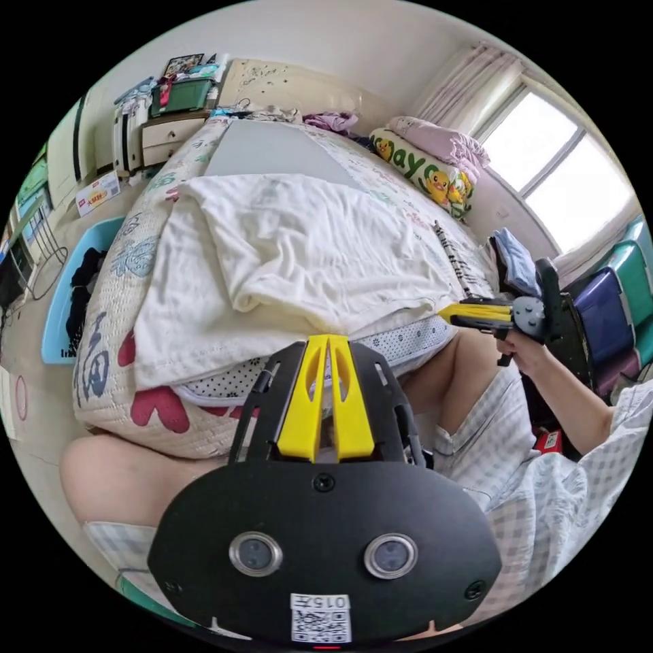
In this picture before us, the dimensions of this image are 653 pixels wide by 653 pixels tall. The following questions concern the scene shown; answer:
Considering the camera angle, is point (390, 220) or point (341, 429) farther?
point (390, 220)

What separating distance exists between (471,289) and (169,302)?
28.31 inches

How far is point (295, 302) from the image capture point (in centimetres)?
17.7

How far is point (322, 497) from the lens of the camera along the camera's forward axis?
41 millimetres

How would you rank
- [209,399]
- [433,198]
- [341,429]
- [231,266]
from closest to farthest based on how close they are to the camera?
[341,429] → [209,399] → [231,266] → [433,198]

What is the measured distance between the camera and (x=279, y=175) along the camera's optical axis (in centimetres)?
28.2

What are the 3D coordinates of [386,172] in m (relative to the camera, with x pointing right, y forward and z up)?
(0.329, 0.822, 0.906)

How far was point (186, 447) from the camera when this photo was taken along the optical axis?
0.148m

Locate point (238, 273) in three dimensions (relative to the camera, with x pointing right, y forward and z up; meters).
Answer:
(-0.090, 0.174, 0.059)

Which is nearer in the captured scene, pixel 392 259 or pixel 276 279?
pixel 276 279

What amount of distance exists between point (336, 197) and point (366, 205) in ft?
0.259

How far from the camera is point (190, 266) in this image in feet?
0.549

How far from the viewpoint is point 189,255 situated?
17.2 centimetres

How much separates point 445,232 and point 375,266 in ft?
1.828

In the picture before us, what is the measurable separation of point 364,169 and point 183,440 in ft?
3.428

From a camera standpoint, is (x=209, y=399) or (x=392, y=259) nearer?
(x=209, y=399)

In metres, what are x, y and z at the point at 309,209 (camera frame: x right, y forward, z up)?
(-0.028, 0.247, 0.182)

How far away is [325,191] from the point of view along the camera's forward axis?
0.976 ft

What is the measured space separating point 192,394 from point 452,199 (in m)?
1.610

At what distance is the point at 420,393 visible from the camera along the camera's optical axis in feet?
1.236

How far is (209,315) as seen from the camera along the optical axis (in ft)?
0.501

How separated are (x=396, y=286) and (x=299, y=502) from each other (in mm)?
291

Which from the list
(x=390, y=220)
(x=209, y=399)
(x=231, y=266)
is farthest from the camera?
(x=390, y=220)
